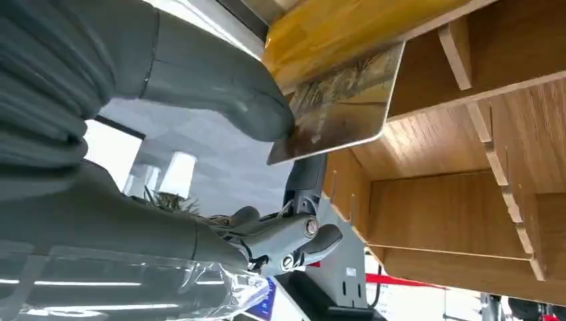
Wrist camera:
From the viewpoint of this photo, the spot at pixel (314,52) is 13.9 cm away.
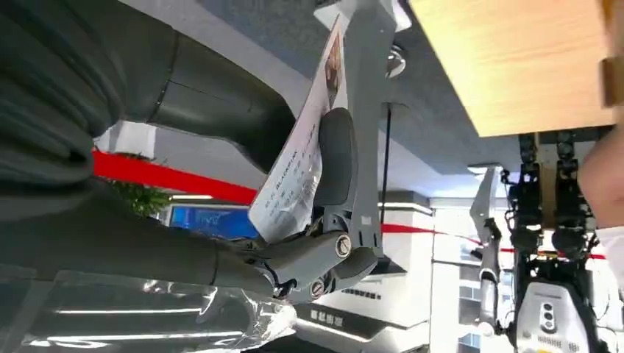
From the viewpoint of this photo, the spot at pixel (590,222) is 150.5 cm away.
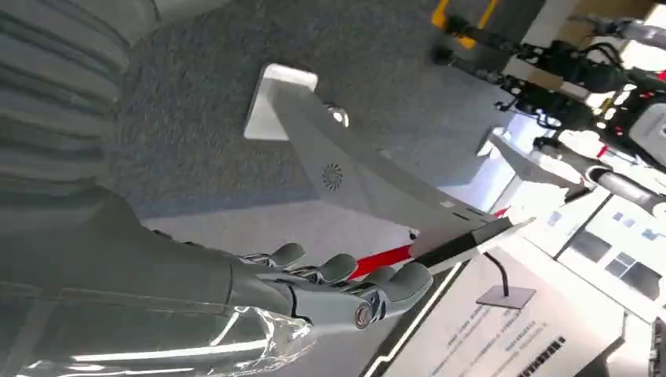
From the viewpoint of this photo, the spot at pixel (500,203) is 519.6 cm away.
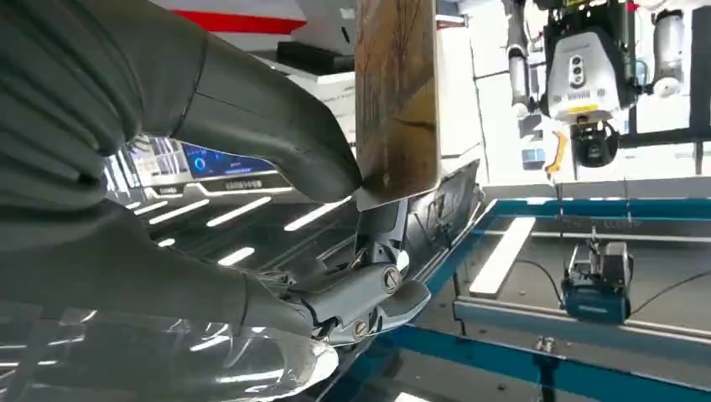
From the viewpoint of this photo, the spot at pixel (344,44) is 106.8 cm away.
